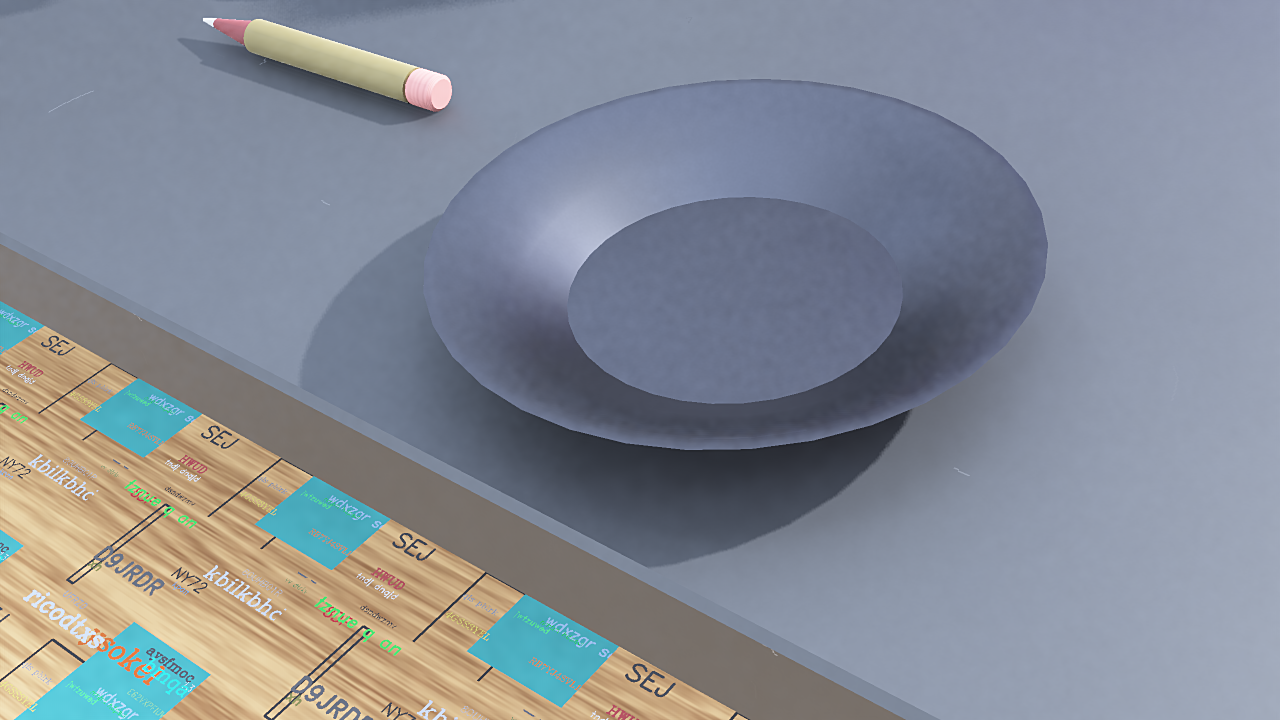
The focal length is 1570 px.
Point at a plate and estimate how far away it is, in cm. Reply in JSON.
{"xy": [735, 264], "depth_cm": 37.3}
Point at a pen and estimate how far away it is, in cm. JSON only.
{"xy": [340, 62], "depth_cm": 45.8}
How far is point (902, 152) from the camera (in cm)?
38.4
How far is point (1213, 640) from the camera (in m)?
0.281
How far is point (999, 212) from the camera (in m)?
0.357
